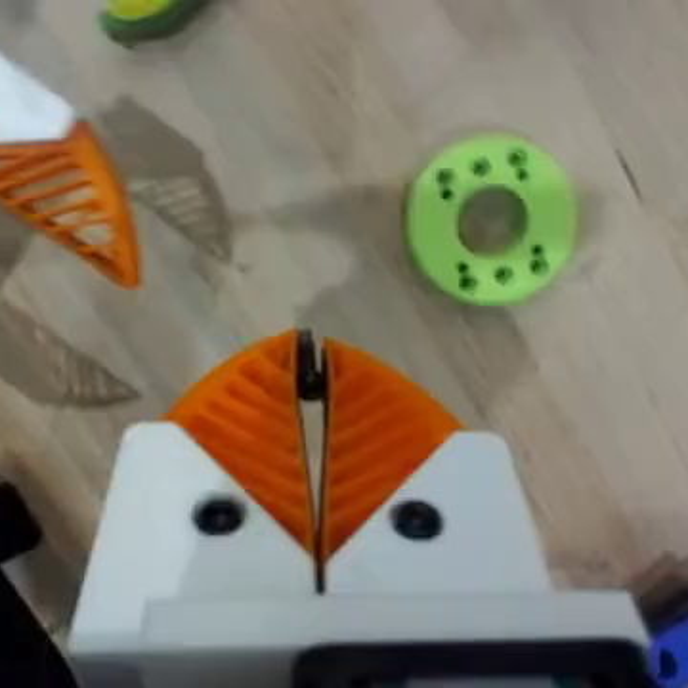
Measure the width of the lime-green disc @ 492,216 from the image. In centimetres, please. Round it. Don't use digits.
nine centimetres
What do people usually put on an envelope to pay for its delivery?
A postage stamp
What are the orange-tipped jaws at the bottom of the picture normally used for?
They are used for gripping and picking up objects.
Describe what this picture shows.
A white gripper with orange ribbed fingers is held over a wood-look surface with a green ring, part of another orange-tipped gripper, and a partly visible green and yellow item at the top edge.
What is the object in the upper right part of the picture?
It is a lime-green ring-shaped disc with a large central hole and several small holes.
